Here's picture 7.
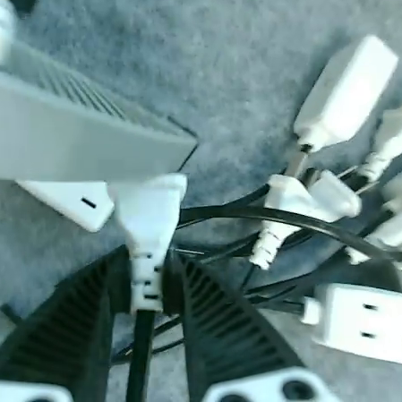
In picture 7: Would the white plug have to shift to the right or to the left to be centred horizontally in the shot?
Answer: left
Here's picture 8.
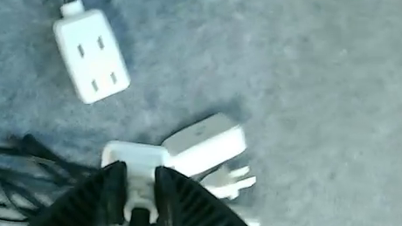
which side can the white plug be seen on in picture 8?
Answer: left
